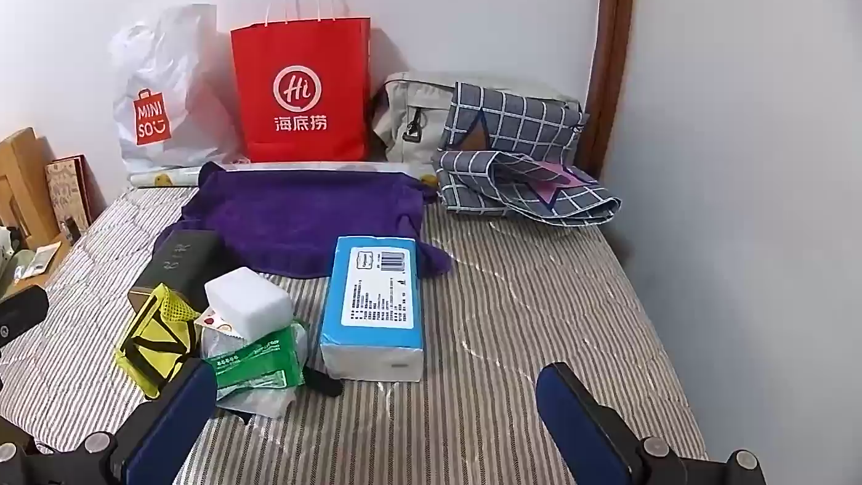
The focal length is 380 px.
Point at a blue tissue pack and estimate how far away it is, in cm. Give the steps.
Position in the image: (374, 304)
Edge pixels: (323, 307), (422, 310)
Apparent size = √((422 − 323)² + (310 − 307)²) = 99 px
Actual size ≈ 9.1 cm
Depth = focal length × actual size / apparent size = 380 × 9.1 / 99 = 34.9 cm
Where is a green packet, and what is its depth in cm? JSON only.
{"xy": [259, 363], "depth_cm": 30.7}
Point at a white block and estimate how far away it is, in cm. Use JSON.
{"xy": [250, 304], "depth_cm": 30.9}
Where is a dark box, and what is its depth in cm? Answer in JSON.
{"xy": [182, 261], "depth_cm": 38.9}
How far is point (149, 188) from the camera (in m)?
0.66
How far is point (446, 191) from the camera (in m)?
0.56
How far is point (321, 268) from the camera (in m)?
0.46
